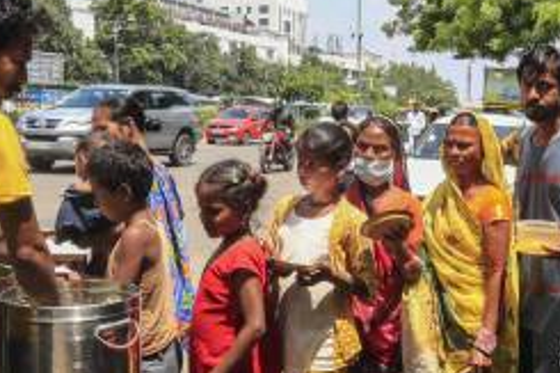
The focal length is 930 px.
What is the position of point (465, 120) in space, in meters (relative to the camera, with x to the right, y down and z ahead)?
(0.71, -0.26, 3.55)

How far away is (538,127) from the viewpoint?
3786 mm

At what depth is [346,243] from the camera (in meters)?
3.27

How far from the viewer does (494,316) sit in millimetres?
3438

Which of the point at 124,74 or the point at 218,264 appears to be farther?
the point at 124,74

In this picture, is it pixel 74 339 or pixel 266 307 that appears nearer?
pixel 74 339

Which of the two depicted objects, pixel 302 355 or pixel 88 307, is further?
pixel 302 355

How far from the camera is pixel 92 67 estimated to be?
165 feet

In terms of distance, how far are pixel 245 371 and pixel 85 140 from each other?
1.55m

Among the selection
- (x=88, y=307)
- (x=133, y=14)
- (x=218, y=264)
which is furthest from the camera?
(x=133, y=14)

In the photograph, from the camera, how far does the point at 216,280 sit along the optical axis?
3176 mm

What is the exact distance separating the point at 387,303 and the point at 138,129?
72.1 inches

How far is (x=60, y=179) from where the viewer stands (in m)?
17.0

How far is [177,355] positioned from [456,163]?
1268mm

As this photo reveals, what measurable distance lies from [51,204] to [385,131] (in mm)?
10310

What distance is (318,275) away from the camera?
3.22 meters

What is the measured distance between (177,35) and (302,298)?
53.0 m

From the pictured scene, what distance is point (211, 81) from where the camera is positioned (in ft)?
217

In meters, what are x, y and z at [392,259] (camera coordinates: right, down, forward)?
(0.44, 0.29, 3.63)

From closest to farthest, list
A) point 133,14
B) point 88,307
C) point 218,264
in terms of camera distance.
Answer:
1. point 88,307
2. point 218,264
3. point 133,14

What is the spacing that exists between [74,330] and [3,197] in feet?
1.44

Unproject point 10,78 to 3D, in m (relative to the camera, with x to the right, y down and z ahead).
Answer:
(-0.71, -0.29, 2.63)

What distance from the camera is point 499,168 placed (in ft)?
11.4
